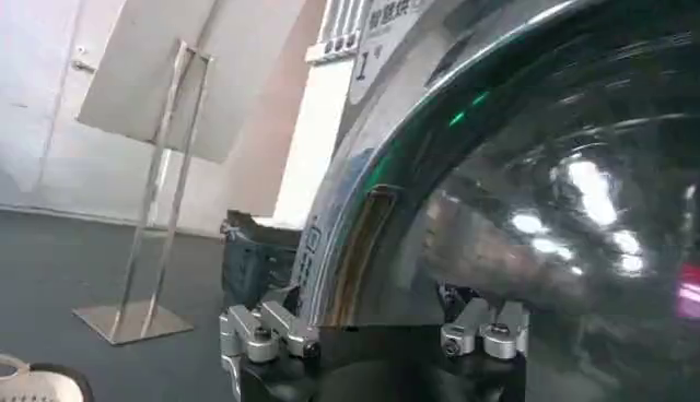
Straight-line distance, the surface at <46, 380> to the surface at <142, 332>: 74.9 centimetres.
From the viewpoint of this photo, the surface at <493, 34> is 23.9 centimetres away.
Of the two, the surface at <599, 87> and the surface at <161, 383>, the farther is the surface at <161, 383>.
A straight line from the surface at <474, 137> to the surface at <493, 34> would be 7.8 centimetres long.
